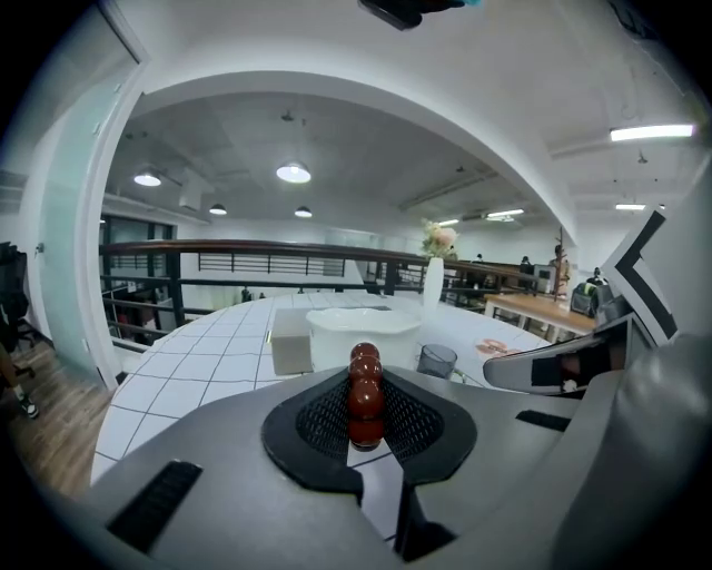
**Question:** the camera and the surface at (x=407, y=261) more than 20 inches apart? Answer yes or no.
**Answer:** yes

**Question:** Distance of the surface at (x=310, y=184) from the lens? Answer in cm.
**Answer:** 417.9 centimeters

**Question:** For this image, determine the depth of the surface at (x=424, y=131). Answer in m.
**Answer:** 2.181 meters

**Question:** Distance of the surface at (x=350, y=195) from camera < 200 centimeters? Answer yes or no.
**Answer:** no

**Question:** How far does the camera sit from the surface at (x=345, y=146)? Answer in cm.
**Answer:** 276.3 centimeters

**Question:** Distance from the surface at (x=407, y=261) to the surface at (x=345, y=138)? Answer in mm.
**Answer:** 3009 millimeters

